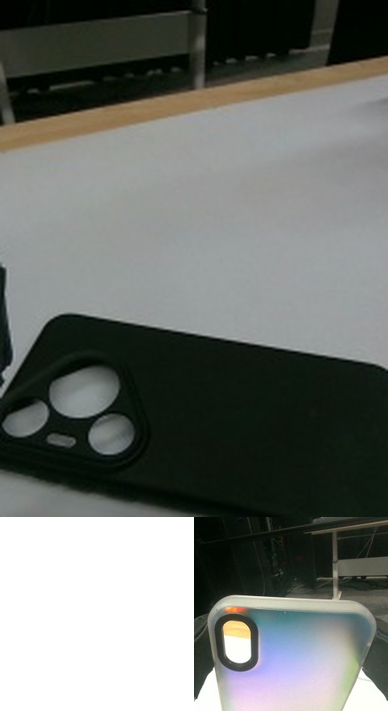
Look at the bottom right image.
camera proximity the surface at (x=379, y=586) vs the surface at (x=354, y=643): the surface at (x=354, y=643)
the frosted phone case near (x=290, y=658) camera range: 7.8 centimeters
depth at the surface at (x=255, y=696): 8.6 centimeters
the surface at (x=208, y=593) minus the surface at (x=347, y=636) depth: 142.6 centimeters
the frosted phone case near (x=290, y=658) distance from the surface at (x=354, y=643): 2.7 centimeters
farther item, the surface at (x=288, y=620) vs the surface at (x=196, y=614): the surface at (x=196, y=614)
